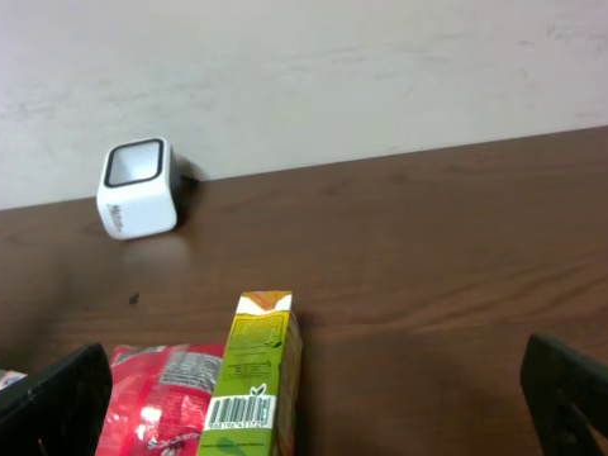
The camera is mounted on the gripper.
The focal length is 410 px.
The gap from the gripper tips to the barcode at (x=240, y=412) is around 14 cm.
